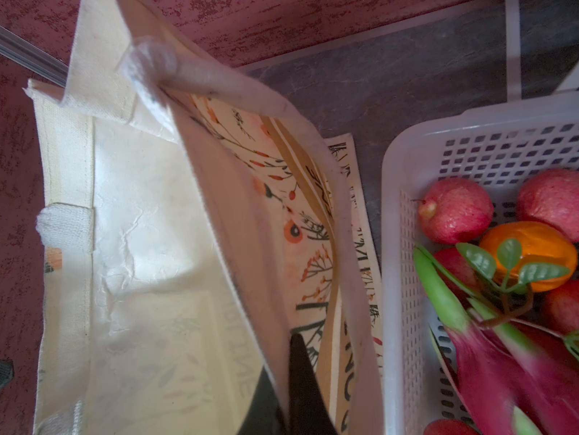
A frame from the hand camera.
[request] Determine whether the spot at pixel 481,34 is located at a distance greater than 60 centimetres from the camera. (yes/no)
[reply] No.
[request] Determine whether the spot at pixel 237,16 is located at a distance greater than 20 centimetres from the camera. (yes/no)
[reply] Yes.
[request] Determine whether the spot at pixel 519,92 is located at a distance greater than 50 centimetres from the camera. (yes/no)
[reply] No.
